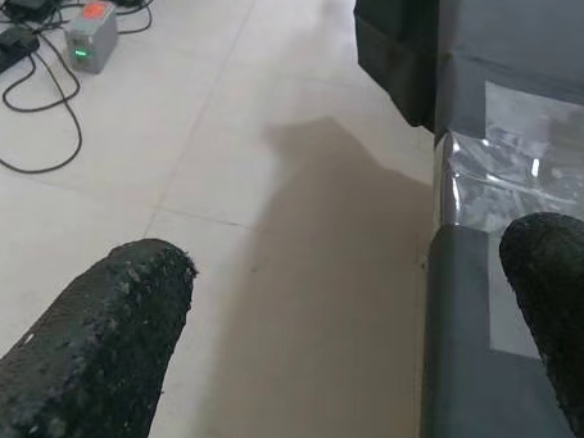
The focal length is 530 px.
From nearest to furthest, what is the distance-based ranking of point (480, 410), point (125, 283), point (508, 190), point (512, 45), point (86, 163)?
point (125, 283), point (480, 410), point (508, 190), point (512, 45), point (86, 163)

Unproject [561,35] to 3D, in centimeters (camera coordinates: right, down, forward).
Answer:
(19.0, -13.0, 36.0)

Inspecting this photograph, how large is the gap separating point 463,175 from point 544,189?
0.146 ft

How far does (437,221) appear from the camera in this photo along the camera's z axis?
26.5 centimetres

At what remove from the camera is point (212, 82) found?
4.254 feet

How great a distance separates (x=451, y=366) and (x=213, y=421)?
696mm

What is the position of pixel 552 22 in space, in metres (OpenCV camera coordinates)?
(0.189, -0.143, 0.369)

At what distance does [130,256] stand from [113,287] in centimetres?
1.0

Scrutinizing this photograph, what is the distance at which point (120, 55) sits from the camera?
4.291 feet

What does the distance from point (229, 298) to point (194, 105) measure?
51.3cm

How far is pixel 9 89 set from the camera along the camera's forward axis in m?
1.190

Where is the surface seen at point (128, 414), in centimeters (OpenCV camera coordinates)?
(-2.3, 2.7, 7.4)

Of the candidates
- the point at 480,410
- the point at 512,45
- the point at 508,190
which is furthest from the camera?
the point at 512,45

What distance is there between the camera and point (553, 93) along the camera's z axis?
0.319 meters

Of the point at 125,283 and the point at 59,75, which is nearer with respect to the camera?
the point at 125,283

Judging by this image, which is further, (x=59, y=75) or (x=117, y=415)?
(x=59, y=75)

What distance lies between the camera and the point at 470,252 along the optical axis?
0.773 feet

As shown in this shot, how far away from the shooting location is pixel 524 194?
0.264 meters

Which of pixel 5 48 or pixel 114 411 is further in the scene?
pixel 5 48

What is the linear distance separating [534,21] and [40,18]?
52.29 inches

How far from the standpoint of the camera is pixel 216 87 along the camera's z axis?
1285 mm

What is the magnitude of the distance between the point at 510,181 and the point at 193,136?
0.981m

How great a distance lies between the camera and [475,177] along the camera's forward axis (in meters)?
0.266
